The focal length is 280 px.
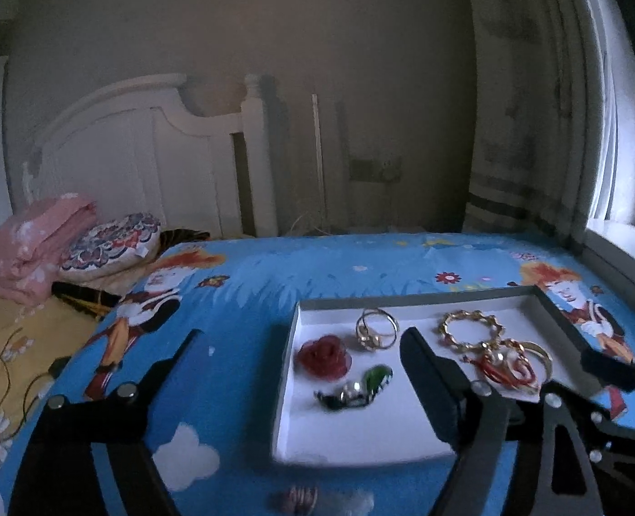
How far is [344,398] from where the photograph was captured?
197mm

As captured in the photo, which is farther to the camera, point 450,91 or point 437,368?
point 450,91

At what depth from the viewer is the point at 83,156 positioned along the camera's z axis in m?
0.852

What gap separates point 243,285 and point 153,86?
0.907 metres

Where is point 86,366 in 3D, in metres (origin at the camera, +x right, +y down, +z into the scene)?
(-0.259, 0.124, 0.218)

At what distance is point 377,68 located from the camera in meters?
0.762

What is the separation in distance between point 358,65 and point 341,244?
68.3cm

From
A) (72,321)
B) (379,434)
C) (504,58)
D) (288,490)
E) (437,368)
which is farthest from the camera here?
(72,321)

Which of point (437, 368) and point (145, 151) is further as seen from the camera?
point (145, 151)

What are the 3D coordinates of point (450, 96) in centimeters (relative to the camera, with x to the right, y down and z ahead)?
(46.8, -55.9, 77.5)

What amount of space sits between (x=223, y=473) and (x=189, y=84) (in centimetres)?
108.6

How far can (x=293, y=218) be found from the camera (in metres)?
0.981

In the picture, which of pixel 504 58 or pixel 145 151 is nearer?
pixel 504 58

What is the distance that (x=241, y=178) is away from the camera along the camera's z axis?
36.29 inches

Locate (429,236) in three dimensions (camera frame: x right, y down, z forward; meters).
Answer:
(0.209, -0.040, 0.495)

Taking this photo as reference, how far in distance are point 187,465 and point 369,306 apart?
0.733 ft

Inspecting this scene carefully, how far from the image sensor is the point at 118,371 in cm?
22.2

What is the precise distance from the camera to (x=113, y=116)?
791 millimetres

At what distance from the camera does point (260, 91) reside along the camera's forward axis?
0.780 meters

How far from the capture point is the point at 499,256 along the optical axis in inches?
16.22

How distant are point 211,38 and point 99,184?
759 millimetres

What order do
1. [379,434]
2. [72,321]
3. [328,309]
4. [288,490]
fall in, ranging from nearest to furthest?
[288,490], [379,434], [328,309], [72,321]

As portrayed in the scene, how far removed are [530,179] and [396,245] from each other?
0.480 metres
